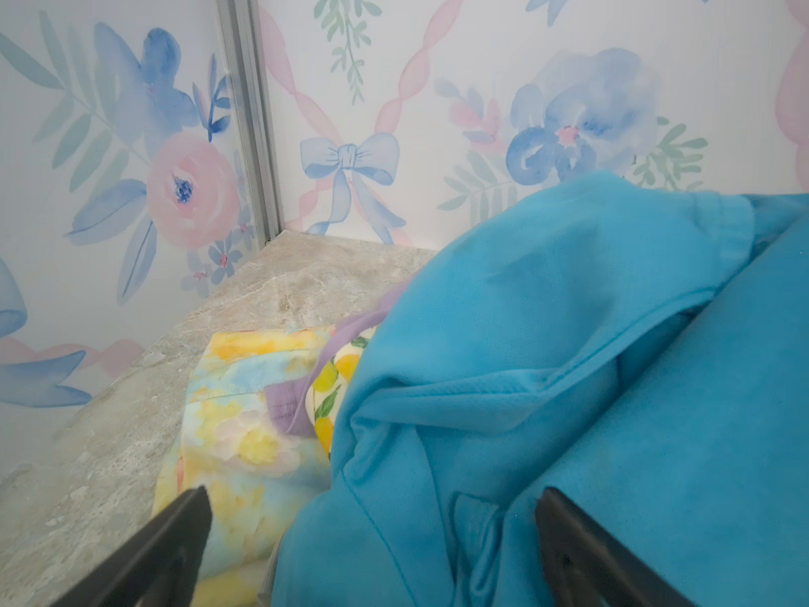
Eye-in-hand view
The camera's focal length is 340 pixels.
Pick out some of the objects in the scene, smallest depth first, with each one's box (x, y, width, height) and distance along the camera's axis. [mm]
- yellow floral cloth: [153, 327, 179, 280], 172 mm
- yellow floral cloth: [305, 327, 72, 127], 182 mm

